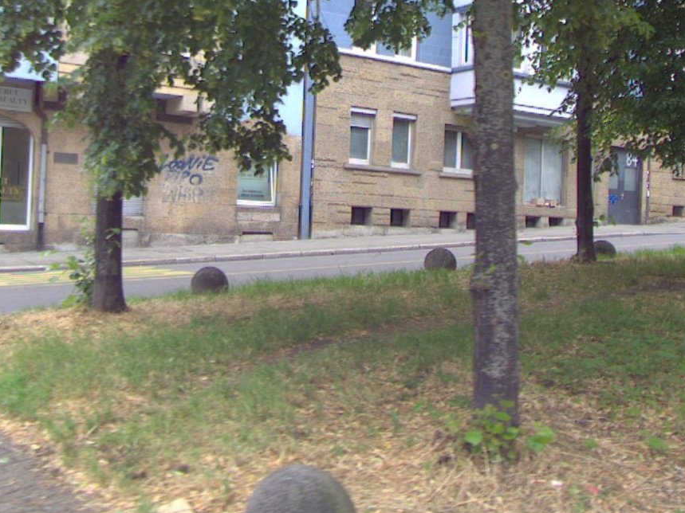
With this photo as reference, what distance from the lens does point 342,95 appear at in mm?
22642

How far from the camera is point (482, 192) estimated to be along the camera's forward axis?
13.5 feet

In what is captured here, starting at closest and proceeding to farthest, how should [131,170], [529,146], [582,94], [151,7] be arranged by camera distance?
1. [151,7]
2. [131,170]
3. [582,94]
4. [529,146]

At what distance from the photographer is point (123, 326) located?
7485mm

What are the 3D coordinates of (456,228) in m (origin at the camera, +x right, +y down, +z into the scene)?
(3.48, -0.87, 25.30)

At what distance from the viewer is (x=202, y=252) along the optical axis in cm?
1740

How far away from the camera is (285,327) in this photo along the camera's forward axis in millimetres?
6997

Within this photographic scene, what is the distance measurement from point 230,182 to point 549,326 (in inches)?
583

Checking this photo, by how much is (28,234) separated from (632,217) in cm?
2328

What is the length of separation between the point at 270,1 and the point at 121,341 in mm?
3116

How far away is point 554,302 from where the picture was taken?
895 cm

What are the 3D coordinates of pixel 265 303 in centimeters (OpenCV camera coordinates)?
(-83, 48, 845)

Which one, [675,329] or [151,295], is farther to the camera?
[151,295]

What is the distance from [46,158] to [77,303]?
10.9 m

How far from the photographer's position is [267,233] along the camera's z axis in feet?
69.9

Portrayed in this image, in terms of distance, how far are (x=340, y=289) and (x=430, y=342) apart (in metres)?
3.12

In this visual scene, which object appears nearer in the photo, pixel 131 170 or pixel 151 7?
pixel 151 7

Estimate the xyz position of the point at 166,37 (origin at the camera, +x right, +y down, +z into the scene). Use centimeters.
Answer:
(-110, -132, 475)

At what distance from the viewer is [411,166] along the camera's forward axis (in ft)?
79.9

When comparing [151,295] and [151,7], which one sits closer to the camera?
[151,7]

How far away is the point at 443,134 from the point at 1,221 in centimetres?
1438

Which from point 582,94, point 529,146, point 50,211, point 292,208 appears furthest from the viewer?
point 529,146

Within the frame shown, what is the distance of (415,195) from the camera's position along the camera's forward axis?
969 inches
